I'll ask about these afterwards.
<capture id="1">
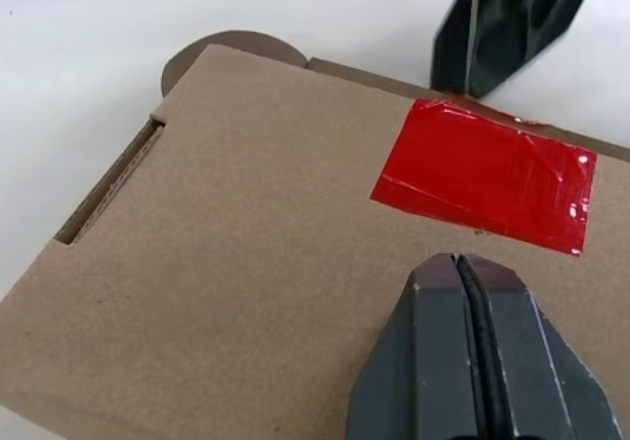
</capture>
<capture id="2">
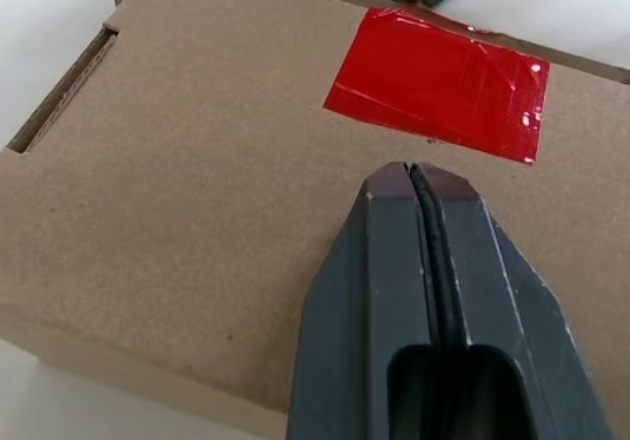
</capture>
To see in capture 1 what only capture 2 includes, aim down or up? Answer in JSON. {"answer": "down"}
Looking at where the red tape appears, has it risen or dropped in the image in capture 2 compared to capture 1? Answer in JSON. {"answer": "risen"}
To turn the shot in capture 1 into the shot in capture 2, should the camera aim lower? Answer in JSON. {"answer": "yes"}
